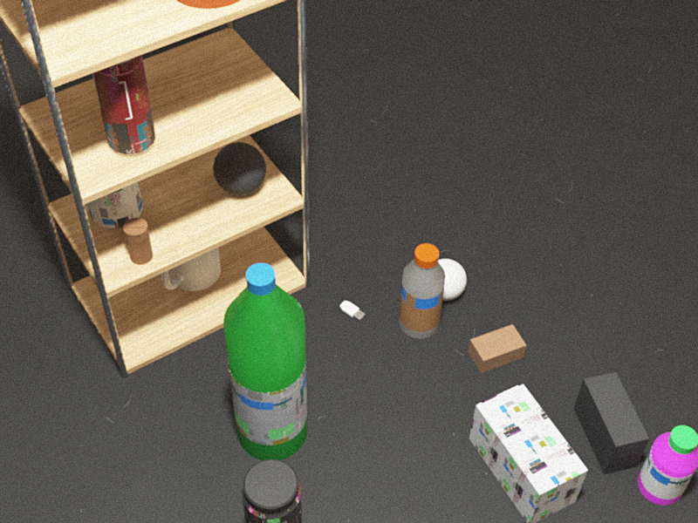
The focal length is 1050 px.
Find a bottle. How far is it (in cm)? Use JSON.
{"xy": [669, 465], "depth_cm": 120.5}
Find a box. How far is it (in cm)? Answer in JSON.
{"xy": [527, 453], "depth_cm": 121.6}
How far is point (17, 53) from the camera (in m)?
1.779
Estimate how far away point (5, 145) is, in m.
1.638
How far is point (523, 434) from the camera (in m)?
1.232
